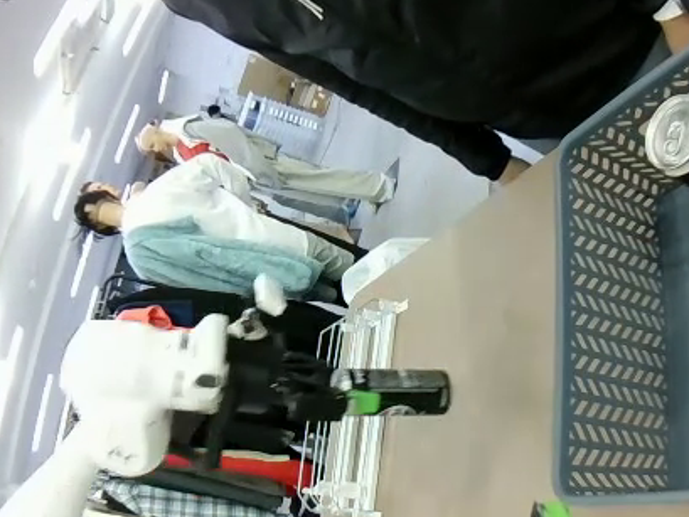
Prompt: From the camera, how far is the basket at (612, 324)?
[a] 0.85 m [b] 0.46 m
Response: [b]

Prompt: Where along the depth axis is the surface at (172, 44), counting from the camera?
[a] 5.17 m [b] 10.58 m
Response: [a]

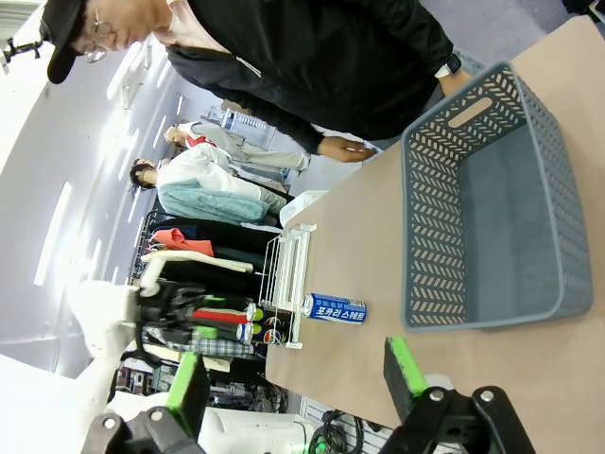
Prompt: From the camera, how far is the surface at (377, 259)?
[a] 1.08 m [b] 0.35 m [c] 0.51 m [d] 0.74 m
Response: [d]

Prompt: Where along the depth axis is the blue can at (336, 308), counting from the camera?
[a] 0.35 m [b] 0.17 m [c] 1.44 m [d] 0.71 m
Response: [d]

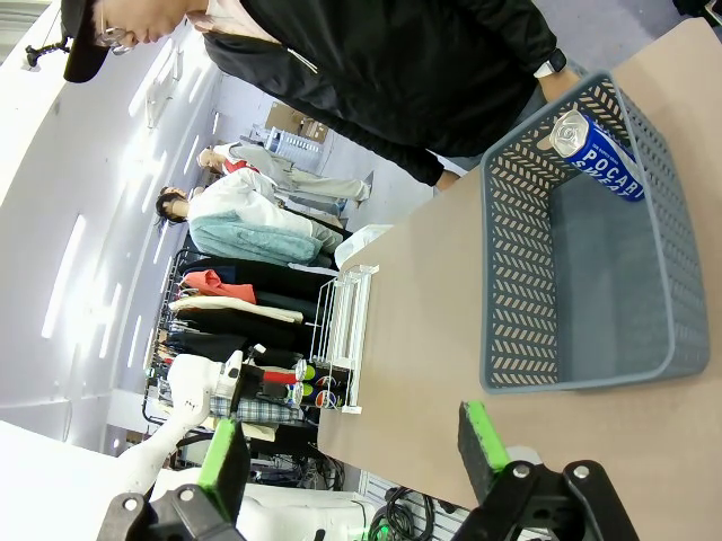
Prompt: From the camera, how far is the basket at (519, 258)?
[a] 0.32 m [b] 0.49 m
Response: [b]

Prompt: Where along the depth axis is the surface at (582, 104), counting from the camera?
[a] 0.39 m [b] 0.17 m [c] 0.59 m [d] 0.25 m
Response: [a]

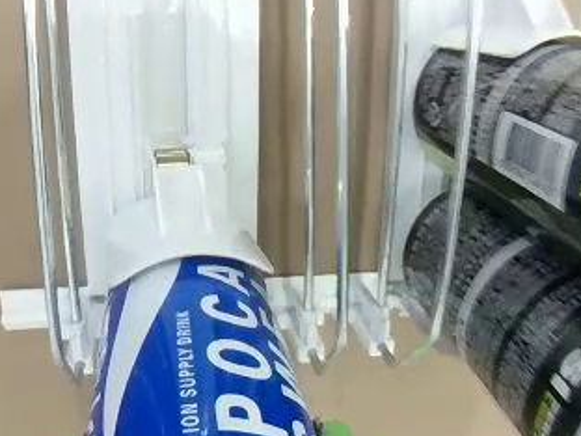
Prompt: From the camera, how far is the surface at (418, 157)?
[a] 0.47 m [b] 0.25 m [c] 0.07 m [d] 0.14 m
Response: [b]

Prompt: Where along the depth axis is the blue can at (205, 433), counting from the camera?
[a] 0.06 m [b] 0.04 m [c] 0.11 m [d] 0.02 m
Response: [c]

